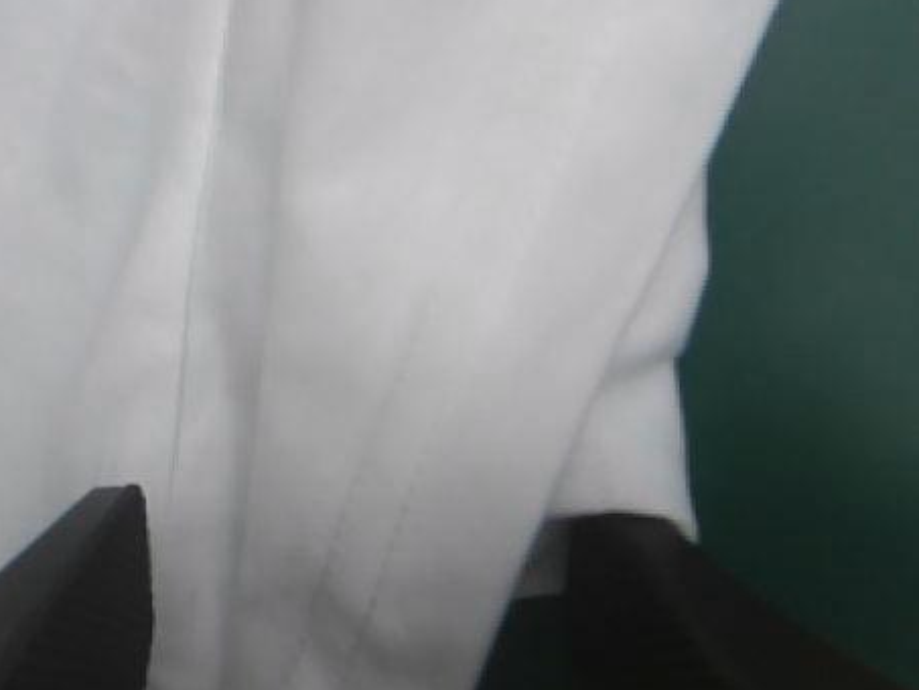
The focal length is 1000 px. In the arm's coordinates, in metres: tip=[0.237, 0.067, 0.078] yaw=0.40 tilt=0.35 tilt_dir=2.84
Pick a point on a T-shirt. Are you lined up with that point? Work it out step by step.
T-shirt: at (366, 364)
Spot straight below the gripper: (353, 557)
Gap right in the image ~ 0.003 m
Gap up in the image ~ 0.026 m
Image right, in the arm's axes = (cos(yaw), sin(yaw)) = (cos(0.40), sin(0.40)) = (0.921, 0.389)
Image up, in the arm's axes = (-sin(yaw), cos(yaw)) = (-0.389, 0.921)
Move = gap right * image right + gap up * image up = 0.003 * (0.921, 0.389) + 0.026 * (-0.389, 0.921) = (-0.007, 0.025) m
New position = tip + move = (0.237, 0.067) + (-0.007, 0.025) = (0.230, 0.092) m
Length of the move = sqrt((-0.007)**2 + 0.025**2) = 0.026 m
Lined up (within 0.02 m)? 0.026 >= 0.02, so no
